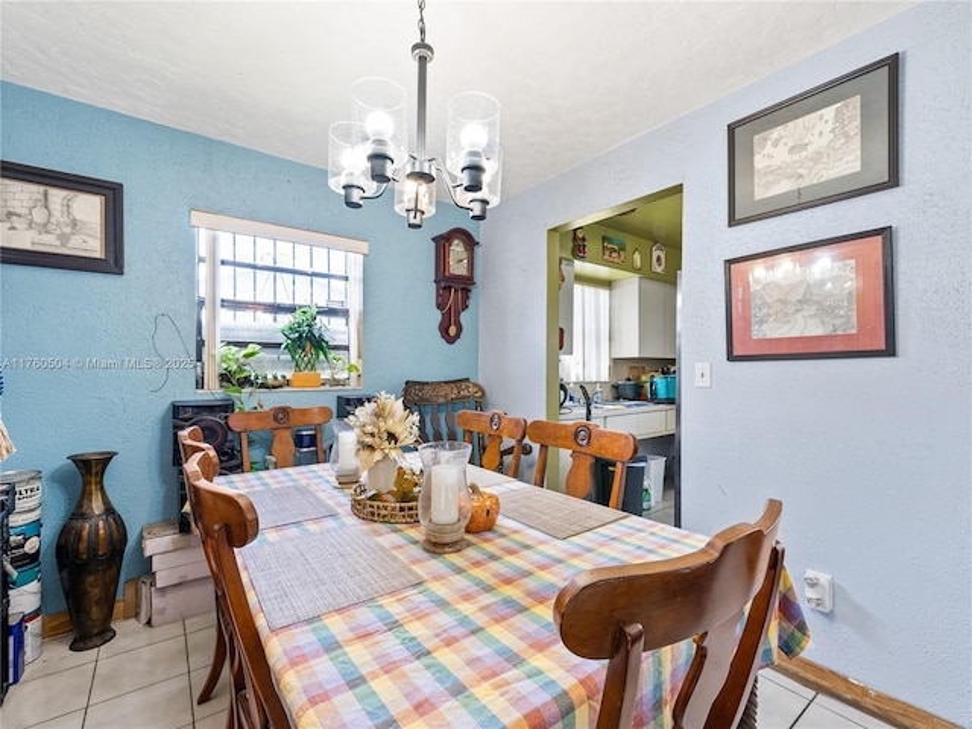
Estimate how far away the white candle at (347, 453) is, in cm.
164.6
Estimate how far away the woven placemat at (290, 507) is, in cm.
140.3
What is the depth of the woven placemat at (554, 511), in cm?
136.2
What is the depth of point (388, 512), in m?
1.270
